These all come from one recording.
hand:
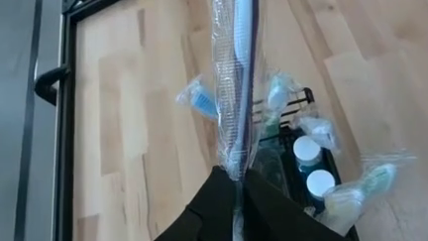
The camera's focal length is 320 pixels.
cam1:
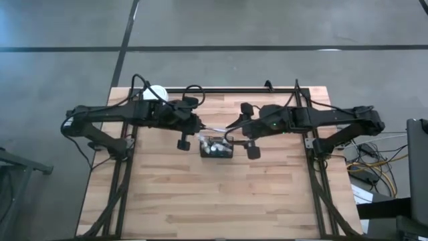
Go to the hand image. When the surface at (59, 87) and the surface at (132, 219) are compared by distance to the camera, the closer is the surface at (132, 219).
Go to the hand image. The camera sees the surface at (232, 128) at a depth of 10.7 centimeters.
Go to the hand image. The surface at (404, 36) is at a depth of 42.2 centimeters.
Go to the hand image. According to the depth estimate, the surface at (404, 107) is 38.5 centimeters from the camera.
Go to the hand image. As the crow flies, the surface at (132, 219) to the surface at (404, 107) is 38.9 centimeters.
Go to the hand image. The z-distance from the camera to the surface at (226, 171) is 10.3 centimeters.
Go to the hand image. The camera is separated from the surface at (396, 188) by 35.4 centimeters.
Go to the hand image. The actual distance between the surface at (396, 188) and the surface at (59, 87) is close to 59.8 centimeters.
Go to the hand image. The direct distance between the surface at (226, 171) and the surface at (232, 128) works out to 1.4 centimeters.
